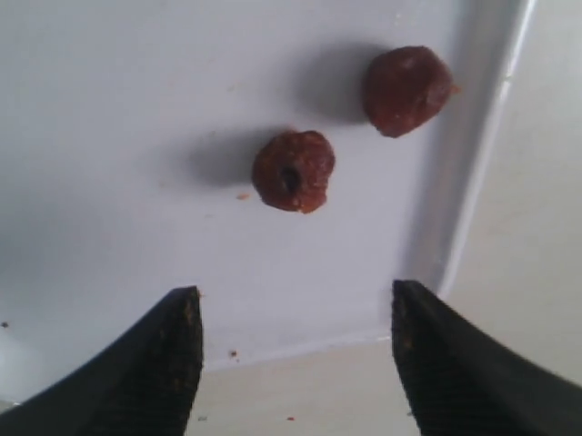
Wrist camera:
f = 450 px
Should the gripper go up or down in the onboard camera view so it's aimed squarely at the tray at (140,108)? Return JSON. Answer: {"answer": "up"}
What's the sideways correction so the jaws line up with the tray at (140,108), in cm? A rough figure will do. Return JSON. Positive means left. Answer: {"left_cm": 5}
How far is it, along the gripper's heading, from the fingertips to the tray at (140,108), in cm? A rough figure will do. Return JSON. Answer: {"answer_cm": 4}
